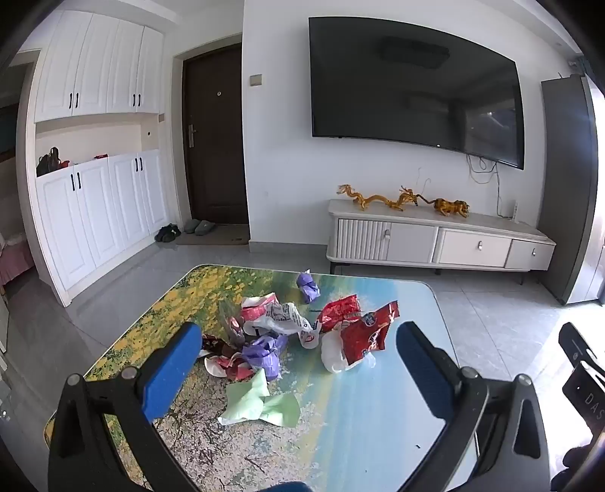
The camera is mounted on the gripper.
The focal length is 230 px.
Q: distance from the printed table @ (371, 424) to the white printed bag @ (284, 318)? Roughly is fine.
A: 0.2 m.
Q: distance from the point at (143, 129) to the dark door @ (212, 133)? Roughly is fine.
A: 0.8 m.
Q: distance from the point at (346, 133) to the point at (208, 225)? Roughly is fine.
A: 1.6 m.
Q: distance from the point at (267, 123) to the point at (376, 435)? Roughly is fine.
A: 1.6 m.
Q: distance from the point at (438, 139) to the point at (300, 177)? Roughly is fine.
A: 0.9 m.
Q: Give the depth of the dark door @ (212, 133) relative to the camera. Roughly is fine.
A: 2.0 m.
Q: Depth estimate for the printed table @ (371, 424), please. Roughly is fine.
A: 0.2 m.
Q: At what distance from the camera does the white printed bag @ (284, 318) appear? Roughly is fine.
A: 0.3 m.
